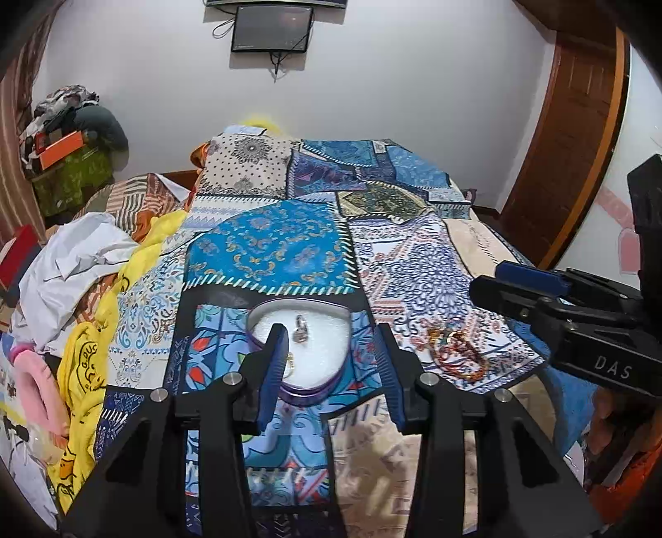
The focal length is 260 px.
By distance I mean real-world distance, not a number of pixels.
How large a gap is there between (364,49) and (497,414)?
160.8 cm

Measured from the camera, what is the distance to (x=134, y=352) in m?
0.223

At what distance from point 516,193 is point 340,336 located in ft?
7.629

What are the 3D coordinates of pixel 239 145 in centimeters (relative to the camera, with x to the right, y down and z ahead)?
(-23.8, -31.5, 57.4)

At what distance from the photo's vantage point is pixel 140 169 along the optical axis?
121.4 cm

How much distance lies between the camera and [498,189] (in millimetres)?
1884

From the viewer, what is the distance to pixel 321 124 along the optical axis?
4.382ft

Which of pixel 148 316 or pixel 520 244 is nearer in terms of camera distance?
pixel 148 316

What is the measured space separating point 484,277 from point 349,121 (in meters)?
1.508

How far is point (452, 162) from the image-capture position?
164.6cm

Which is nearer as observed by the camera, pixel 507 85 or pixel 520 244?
pixel 507 85

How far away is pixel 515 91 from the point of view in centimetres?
122.1

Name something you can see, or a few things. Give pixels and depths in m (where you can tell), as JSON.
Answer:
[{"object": "orange box", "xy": [62, 149]}, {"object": "blue patchwork bedspread", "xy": [290, 248], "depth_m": 0.339}, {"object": "gold ring", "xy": [291, 362]}, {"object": "wooden door", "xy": [571, 137]}, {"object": "purple heart-shaped jewelry box", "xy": [304, 391], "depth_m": 0.178}]

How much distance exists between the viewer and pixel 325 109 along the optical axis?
1271mm

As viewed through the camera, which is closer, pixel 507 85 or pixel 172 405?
pixel 172 405

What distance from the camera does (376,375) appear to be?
19.6 centimetres

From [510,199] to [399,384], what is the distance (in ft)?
8.069

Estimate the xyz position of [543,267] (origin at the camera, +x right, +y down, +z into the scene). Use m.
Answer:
(1.142, 0.005, 1.023)
